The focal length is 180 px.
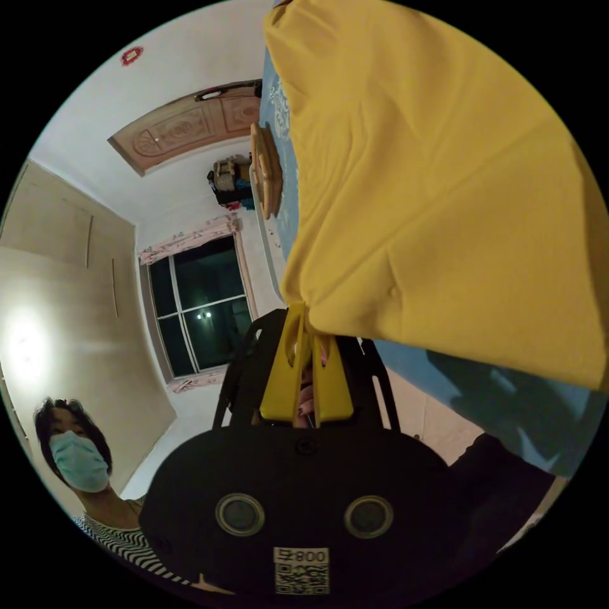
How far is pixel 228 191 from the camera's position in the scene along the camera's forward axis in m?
2.842

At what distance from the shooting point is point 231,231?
11.601 feet

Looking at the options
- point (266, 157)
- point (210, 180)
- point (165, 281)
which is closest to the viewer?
point (266, 157)

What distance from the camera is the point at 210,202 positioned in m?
3.286

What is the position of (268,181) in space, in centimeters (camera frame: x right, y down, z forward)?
(-19.0, -61.8, 72.2)

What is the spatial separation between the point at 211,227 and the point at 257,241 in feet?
3.677

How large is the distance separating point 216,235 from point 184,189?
1261 mm

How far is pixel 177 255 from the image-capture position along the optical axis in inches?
141.70

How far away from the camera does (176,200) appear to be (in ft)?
9.025

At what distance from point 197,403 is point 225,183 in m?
4.781

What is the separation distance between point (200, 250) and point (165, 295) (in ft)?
4.681

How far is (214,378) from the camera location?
140.06 inches

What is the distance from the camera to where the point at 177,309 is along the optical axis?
12.124ft

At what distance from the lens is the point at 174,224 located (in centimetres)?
316.6

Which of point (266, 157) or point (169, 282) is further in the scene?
point (169, 282)

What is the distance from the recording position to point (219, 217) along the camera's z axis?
3441 mm

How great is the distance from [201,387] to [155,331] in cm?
177.2

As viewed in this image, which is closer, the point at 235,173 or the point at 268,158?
the point at 268,158

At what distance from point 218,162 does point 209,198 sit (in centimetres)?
94.9

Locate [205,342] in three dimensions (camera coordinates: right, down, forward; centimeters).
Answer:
(-251.7, 81.5, 393.6)

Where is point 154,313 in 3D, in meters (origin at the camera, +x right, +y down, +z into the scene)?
(-3.819, 0.099, 3.463)

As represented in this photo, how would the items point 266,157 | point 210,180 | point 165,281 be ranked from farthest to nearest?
point 165,281 → point 210,180 → point 266,157
